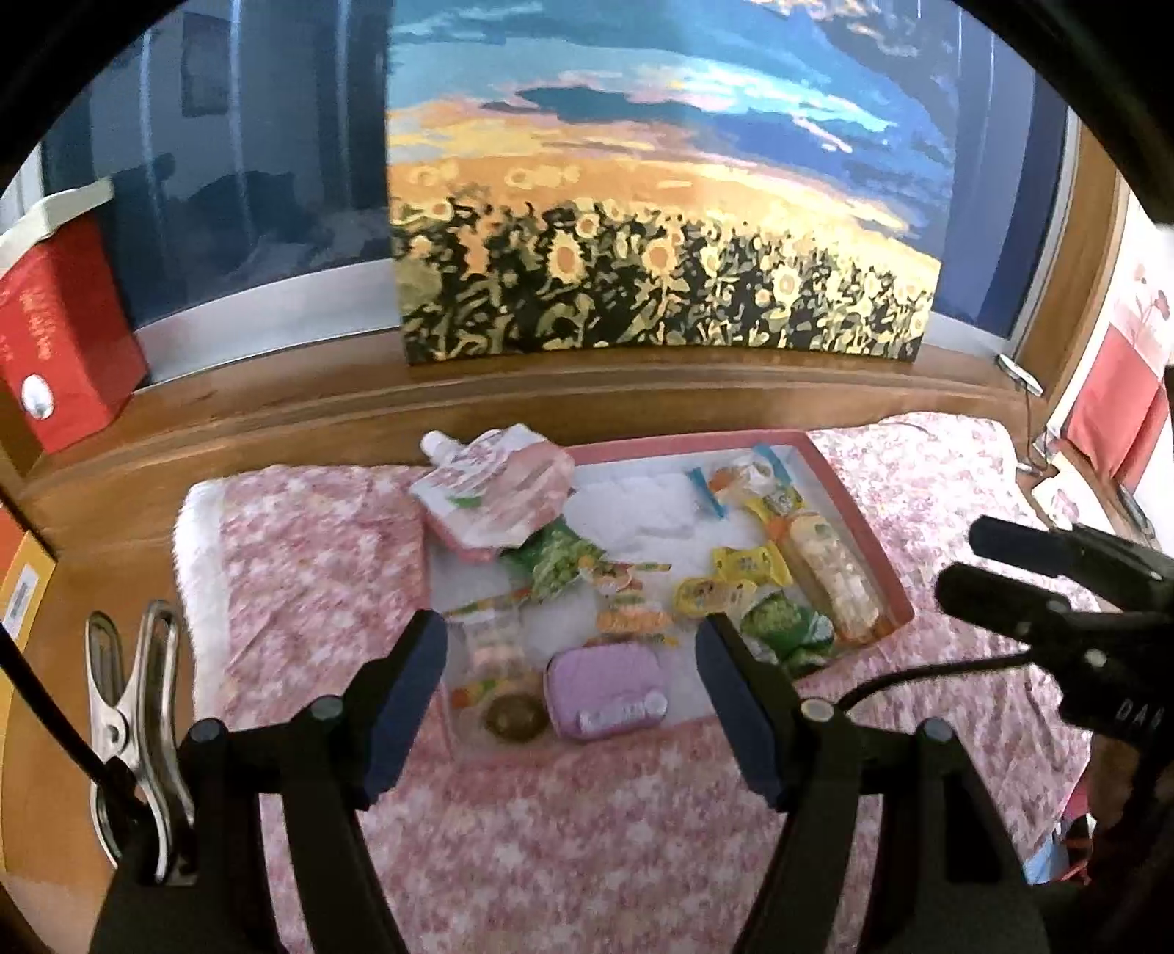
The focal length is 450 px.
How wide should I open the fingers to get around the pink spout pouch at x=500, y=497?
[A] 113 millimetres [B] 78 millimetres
B
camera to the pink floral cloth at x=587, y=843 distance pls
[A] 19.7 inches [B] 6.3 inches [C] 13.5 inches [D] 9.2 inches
B
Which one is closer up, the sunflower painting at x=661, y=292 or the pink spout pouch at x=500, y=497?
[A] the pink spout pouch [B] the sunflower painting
A
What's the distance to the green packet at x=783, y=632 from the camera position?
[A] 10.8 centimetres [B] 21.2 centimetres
B
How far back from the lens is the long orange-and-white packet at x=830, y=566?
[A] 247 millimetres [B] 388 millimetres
A
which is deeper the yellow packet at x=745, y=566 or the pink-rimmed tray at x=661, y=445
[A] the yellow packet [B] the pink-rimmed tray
B
